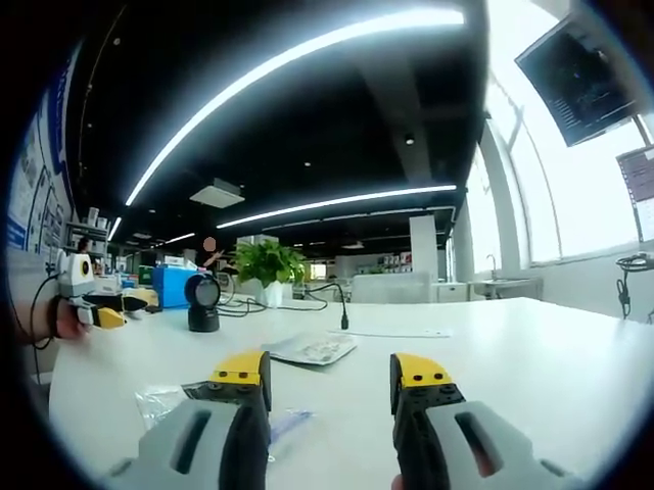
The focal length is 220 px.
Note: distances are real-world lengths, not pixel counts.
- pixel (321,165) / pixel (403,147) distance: 133 centimetres.
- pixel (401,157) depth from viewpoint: 304 centimetres.
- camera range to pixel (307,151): 297 centimetres.
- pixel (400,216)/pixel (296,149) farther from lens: Pixel (400,216).
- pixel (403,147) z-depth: 281 centimetres.
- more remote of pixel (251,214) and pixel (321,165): Pixel (251,214).
